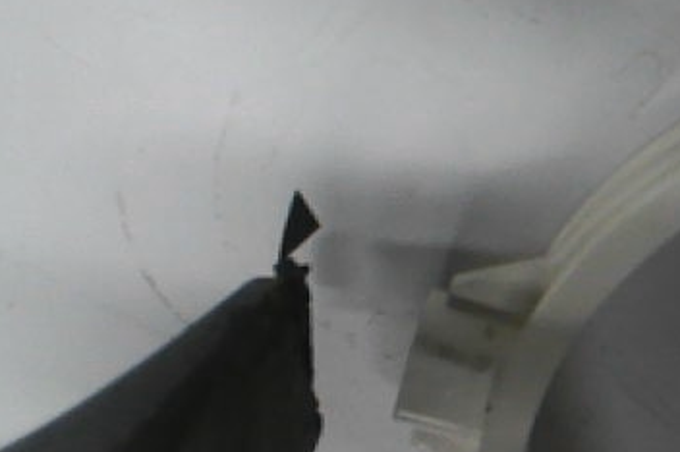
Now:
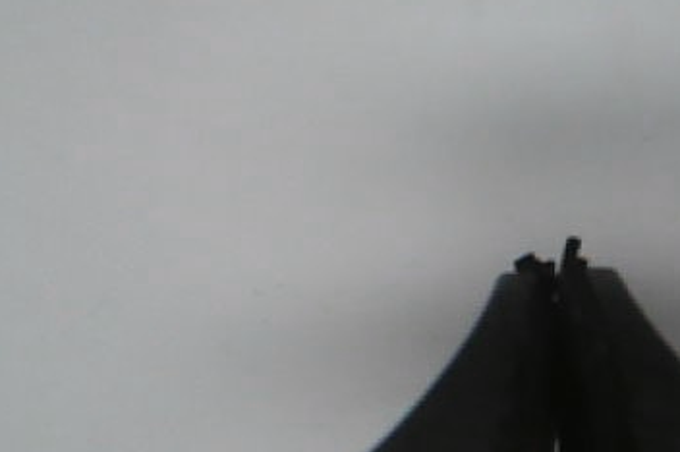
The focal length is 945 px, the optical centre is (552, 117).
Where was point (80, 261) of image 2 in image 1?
out of view
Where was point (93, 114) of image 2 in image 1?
out of view
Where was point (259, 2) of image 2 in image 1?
out of view
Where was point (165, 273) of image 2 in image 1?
out of view
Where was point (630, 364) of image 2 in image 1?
on the gripper
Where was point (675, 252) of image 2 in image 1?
out of view
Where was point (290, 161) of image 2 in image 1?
out of view
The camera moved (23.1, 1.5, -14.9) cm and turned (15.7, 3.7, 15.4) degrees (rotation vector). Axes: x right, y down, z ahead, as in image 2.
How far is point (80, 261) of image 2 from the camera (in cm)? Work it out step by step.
Match in image 1: out of view, so can't triangulate
Depth ~ 27.3 cm
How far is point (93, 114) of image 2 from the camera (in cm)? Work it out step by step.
Match in image 1: out of view, so can't triangulate
Depth ~ 27.5 cm
